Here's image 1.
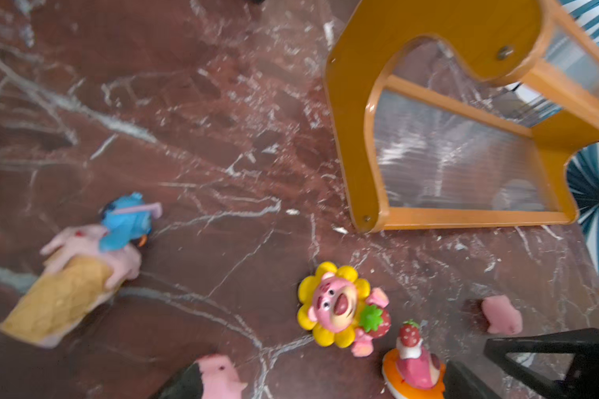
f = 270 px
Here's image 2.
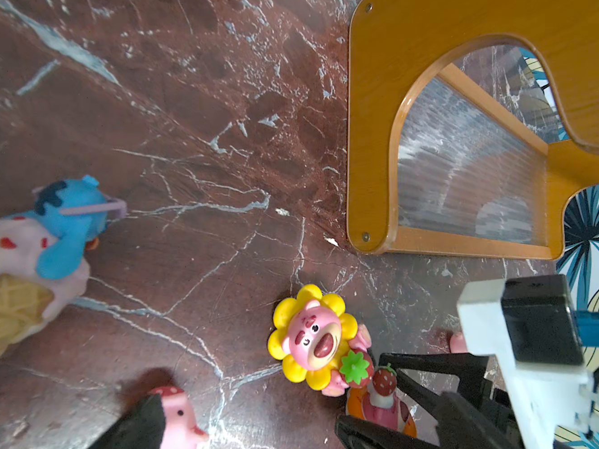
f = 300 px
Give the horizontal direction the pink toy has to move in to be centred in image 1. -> Left
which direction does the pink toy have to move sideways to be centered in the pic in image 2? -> Right
